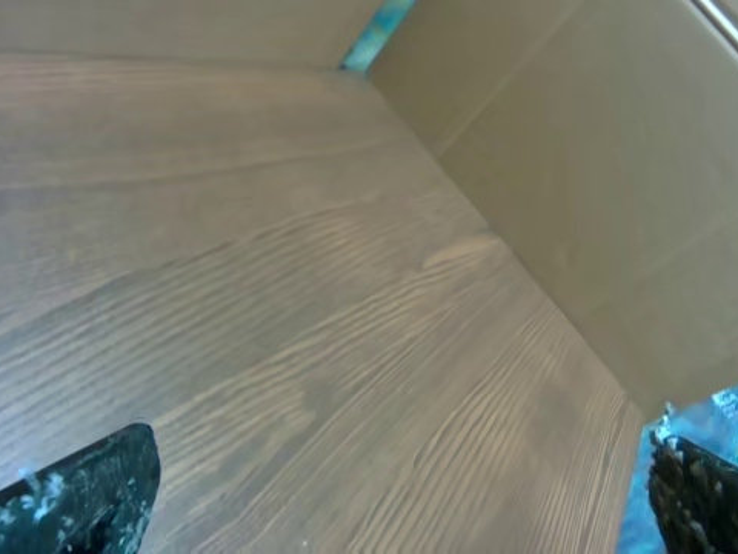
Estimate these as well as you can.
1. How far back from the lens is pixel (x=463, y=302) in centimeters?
68.9 centimetres
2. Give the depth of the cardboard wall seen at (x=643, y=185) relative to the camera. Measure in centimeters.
71.1 centimetres
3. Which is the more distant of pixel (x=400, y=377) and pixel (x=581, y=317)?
Pixel (x=581, y=317)
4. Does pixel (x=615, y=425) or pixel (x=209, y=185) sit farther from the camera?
Pixel (x=615, y=425)
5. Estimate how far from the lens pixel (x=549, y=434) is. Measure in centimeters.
63.1 centimetres
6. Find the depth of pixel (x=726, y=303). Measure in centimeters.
69.3 centimetres
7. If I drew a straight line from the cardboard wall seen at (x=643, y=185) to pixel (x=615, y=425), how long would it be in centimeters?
36.8 centimetres
